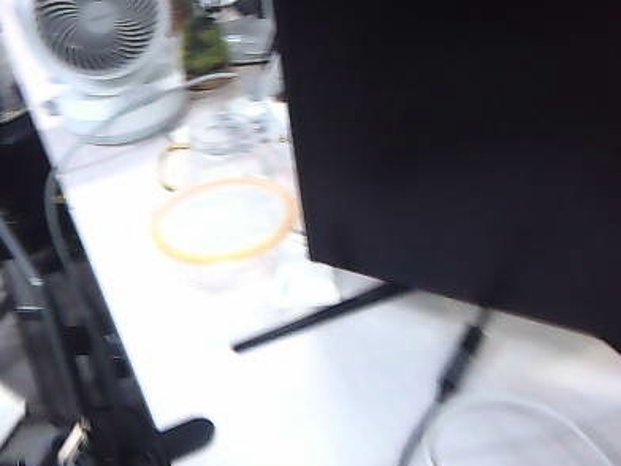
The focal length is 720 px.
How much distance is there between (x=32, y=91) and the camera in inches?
50.31

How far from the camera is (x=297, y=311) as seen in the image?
770 mm

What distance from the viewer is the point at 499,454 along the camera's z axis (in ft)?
2.022

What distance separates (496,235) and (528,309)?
8.8 centimetres

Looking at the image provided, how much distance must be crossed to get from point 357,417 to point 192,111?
651mm

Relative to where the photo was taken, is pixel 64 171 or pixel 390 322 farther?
pixel 64 171

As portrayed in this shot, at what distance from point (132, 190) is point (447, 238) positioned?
0.507 meters

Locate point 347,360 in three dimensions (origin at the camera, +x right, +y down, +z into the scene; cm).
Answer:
(3.7, 12.6, 71.2)

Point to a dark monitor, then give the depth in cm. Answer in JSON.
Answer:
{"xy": [507, 89], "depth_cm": 53.8}

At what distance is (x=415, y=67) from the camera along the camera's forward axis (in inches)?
22.10

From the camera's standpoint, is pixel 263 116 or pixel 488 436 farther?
pixel 263 116

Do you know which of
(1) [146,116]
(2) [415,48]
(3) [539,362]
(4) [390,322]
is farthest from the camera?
(1) [146,116]

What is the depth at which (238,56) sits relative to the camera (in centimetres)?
125.4

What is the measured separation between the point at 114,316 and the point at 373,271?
0.963ft

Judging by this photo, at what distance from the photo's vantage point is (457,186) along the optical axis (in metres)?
0.617

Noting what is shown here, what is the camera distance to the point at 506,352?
70.5 cm

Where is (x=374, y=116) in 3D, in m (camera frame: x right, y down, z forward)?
(0.053, -0.097, 0.609)

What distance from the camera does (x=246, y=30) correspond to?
1.351 meters

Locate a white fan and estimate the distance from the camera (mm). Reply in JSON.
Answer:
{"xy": [87, 10], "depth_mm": 1012}
